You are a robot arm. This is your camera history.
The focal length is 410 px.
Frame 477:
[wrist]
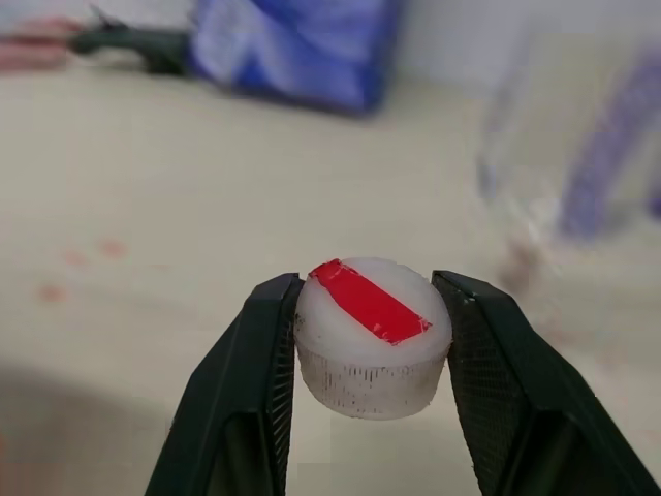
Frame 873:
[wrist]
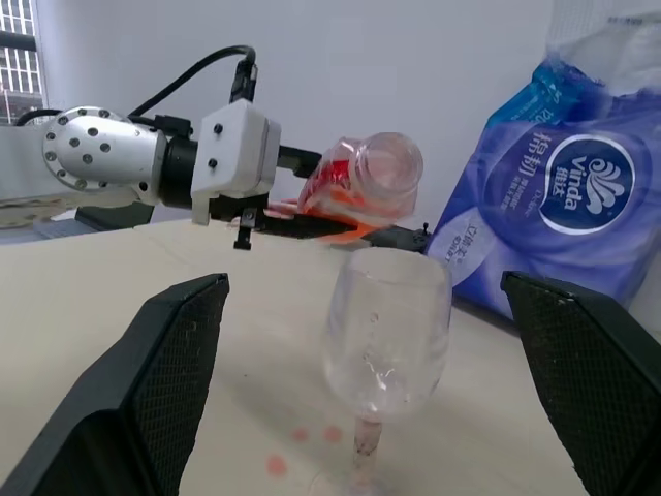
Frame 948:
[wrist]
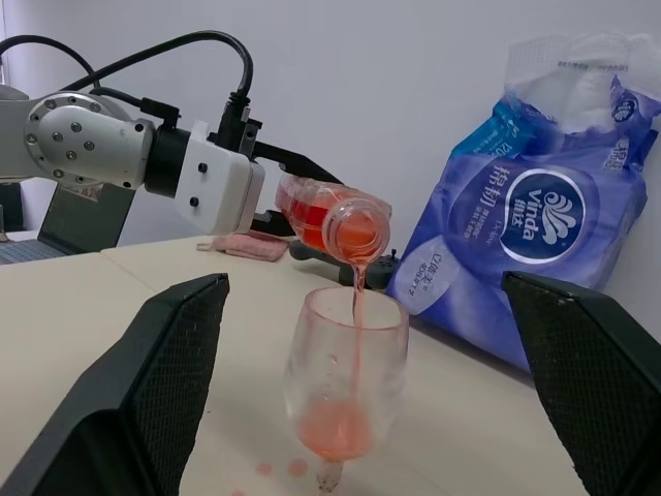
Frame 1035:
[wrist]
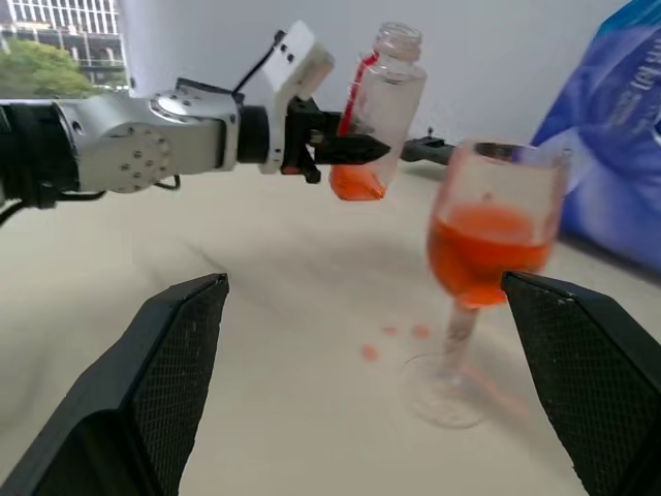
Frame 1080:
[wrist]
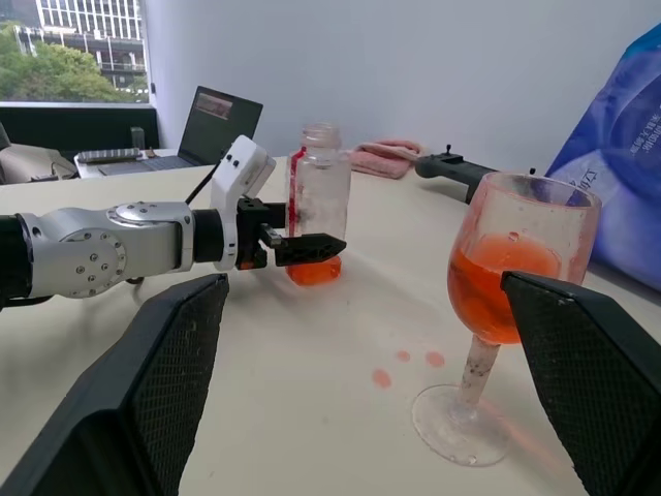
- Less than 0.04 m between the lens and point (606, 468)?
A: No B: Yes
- A: No
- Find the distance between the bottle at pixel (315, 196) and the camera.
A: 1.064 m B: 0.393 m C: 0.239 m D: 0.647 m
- B: 0.393 m
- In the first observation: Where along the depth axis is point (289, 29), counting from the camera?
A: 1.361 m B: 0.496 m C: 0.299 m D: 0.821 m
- B: 0.496 m
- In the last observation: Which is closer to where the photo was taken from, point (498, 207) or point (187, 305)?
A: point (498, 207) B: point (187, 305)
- B: point (187, 305)
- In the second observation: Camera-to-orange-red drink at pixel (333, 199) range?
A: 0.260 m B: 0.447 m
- A: 0.260 m
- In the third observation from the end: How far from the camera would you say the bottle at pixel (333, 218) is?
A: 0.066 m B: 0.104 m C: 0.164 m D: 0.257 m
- D: 0.257 m
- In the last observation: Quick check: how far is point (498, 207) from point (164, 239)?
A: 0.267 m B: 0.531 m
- A: 0.267 m
